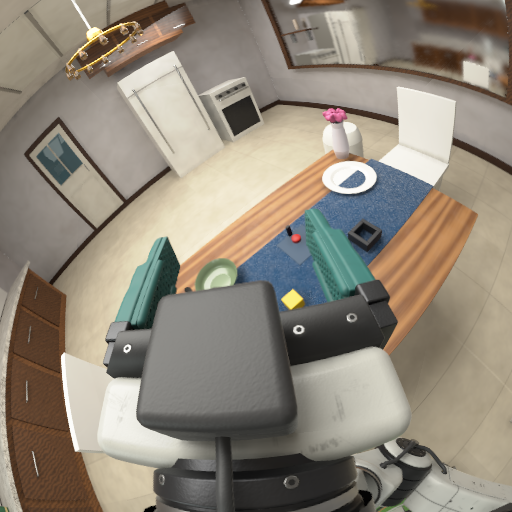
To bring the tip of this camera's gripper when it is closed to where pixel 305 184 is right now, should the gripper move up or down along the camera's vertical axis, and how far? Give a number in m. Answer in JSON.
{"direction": "up", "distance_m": 0.334}

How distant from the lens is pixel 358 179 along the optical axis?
0.937 m

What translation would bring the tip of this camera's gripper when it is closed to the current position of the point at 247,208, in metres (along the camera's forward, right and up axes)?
(2.133, -0.074, 0.473)

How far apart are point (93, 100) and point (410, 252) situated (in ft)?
14.049

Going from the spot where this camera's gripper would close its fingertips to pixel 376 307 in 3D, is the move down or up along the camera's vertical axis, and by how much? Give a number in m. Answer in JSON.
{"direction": "down", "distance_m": 0.032}

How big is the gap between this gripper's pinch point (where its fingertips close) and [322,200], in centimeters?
86.6

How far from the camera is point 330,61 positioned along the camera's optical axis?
7.705 feet

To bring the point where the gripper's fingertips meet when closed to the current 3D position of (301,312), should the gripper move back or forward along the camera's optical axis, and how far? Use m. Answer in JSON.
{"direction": "back", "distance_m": 0.085}

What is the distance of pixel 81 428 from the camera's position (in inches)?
18.41

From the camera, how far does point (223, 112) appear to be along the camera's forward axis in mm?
3090

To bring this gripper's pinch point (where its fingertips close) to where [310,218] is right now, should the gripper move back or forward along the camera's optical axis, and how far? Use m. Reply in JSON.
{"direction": "back", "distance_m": 0.020}

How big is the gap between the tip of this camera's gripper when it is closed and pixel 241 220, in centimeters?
90.9

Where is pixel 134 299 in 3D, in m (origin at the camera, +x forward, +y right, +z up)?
(0.103, -0.061, -0.022)

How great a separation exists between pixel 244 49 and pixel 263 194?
11.113 ft

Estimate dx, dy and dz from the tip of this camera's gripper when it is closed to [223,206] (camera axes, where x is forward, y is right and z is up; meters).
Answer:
(2.306, -0.347, 0.536)

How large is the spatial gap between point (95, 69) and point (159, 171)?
2.218 m

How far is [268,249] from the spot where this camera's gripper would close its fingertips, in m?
0.729

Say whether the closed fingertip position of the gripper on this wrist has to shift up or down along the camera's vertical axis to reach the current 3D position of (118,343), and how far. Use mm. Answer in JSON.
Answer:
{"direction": "down", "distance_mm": 45}

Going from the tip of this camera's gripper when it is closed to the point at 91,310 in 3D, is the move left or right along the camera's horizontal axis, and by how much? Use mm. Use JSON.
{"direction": "left", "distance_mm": 2084}

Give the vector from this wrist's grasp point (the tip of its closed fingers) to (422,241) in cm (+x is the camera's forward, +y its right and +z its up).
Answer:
(50.4, 60.7, 4.0)
